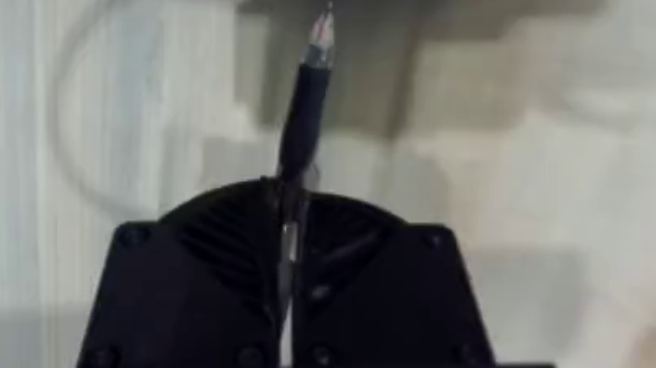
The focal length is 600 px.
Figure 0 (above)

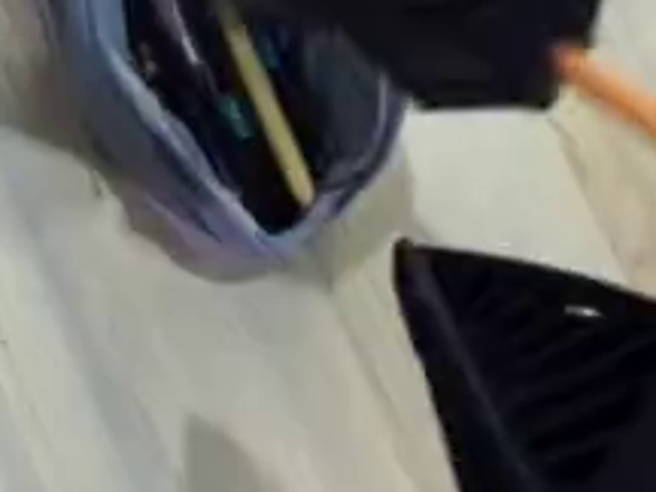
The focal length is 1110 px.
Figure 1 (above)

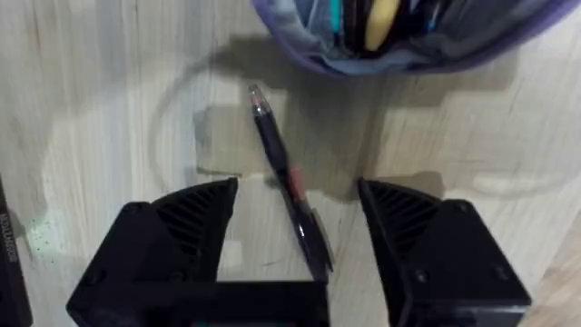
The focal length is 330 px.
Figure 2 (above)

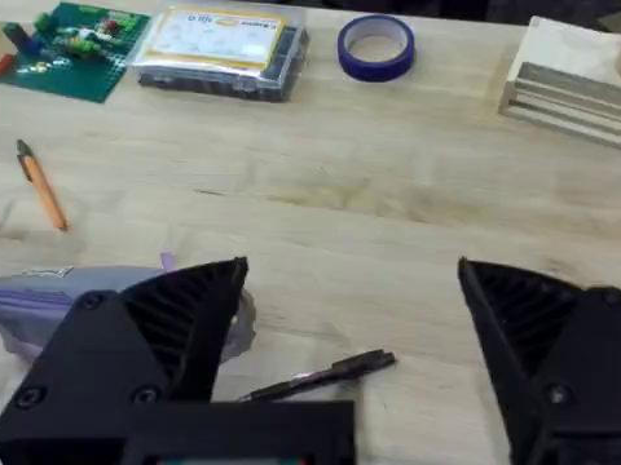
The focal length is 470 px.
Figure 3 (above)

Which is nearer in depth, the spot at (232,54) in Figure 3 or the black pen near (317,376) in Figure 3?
The black pen near (317,376) in Figure 3.
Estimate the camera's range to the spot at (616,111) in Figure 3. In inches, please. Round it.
19 inches.
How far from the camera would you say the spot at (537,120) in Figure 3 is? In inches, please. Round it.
20 inches.
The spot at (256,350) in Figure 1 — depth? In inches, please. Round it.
19 inches.
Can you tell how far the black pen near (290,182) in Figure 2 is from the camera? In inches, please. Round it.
8 inches.
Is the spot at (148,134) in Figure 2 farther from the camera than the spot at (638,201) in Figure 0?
No.
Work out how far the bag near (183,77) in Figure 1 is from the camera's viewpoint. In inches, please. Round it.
18 inches.
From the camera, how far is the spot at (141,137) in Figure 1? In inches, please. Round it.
16 inches.
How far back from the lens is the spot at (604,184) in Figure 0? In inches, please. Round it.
10 inches.
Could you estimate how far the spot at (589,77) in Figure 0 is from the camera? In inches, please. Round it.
9 inches.
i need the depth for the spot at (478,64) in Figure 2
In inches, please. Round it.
4 inches.
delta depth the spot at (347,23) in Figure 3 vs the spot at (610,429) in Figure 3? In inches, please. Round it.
20 inches.
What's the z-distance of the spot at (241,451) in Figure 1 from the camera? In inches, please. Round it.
19 inches.
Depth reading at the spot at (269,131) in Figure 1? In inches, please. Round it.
18 inches.
